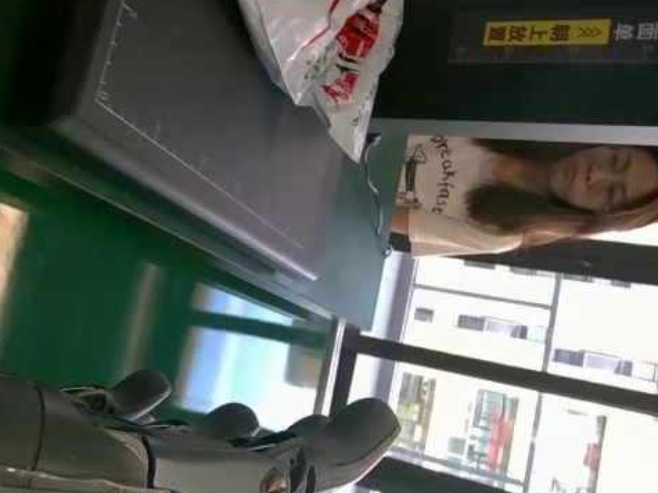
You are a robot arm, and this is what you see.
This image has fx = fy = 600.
[request] How far into the scene is the package at pixel (329, 10), counting from the camera in centimetres? Answer in JSON.
[reply] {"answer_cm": 41.2}
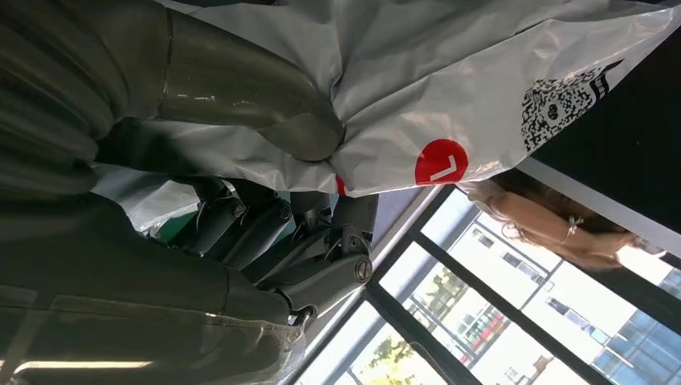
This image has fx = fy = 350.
[request] How far into the scene is the surface at (628, 131), counting from the camera in centimetres? Answer in JSON.
[reply] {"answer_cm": 20.2}
